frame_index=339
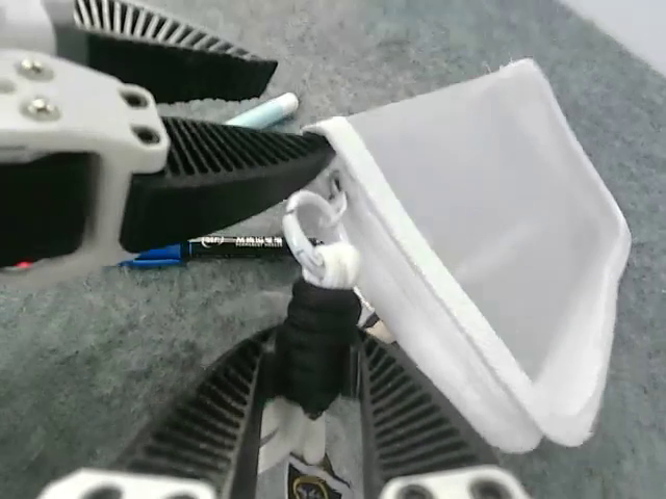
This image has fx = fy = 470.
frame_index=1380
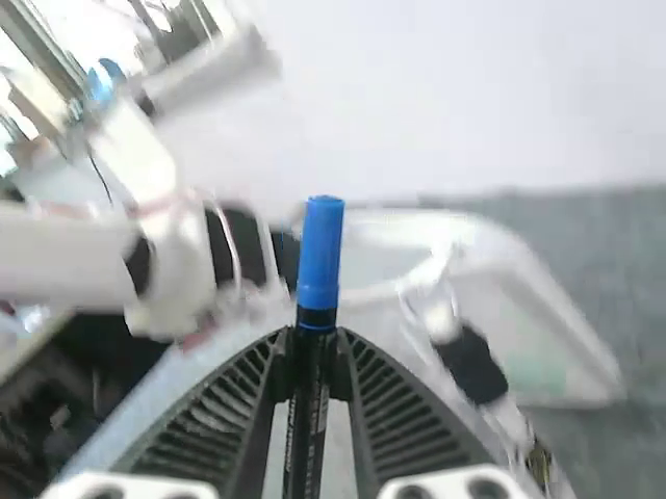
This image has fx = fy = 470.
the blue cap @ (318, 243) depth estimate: 4.5 inches.
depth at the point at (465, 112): 21.2 inches.
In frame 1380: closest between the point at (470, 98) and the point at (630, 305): The point at (630, 305).
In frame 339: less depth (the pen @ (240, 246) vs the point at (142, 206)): The point at (142, 206).
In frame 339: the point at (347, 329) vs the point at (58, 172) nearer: The point at (58, 172).
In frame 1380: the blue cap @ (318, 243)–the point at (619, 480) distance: 10.0 inches.
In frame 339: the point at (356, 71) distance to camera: 12.7 inches.
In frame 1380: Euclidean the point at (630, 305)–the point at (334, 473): 10.0 inches.
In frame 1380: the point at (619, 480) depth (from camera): 10.3 inches.
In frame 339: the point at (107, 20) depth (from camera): 5.2 inches.
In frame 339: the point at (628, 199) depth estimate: 12.3 inches.
